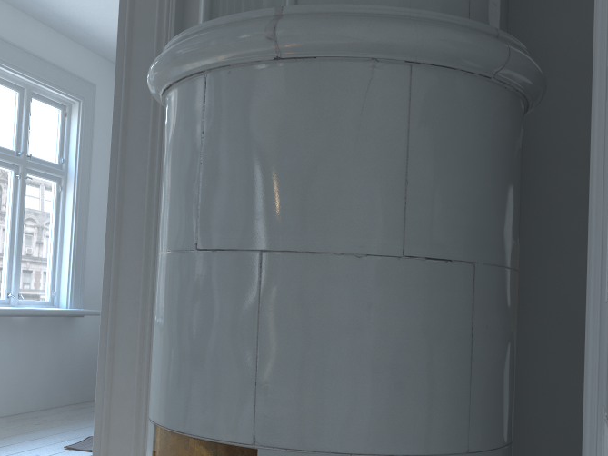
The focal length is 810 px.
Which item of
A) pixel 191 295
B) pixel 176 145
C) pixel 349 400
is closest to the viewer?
pixel 349 400

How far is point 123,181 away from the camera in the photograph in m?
2.06

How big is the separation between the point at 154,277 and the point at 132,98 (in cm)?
47

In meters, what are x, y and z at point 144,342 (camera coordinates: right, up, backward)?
(-0.40, -0.29, -2.00)

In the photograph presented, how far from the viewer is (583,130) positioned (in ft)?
5.88

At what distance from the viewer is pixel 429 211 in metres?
1.32

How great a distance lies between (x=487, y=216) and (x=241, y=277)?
43 centimetres

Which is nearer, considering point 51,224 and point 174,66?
point 174,66

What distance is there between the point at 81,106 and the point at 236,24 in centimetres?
510

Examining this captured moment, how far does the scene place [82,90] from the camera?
242 inches

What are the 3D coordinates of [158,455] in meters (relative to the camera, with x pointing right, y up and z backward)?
(-0.26, -0.41, -1.43)

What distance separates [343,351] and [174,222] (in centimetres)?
41

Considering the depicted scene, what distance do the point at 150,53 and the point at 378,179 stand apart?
101 cm

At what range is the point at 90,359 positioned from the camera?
639 cm

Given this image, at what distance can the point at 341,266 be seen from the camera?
4.20ft

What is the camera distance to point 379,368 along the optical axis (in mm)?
1272

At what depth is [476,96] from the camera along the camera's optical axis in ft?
4.53

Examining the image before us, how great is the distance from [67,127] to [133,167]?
4.34 m

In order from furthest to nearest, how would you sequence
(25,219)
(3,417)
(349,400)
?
(25,219) > (3,417) > (349,400)

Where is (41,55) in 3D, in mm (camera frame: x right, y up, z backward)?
(-1898, 1246, -5756)

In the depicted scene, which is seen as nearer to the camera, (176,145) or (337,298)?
(337,298)

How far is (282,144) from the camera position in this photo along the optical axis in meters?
1.31

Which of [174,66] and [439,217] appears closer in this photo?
[439,217]
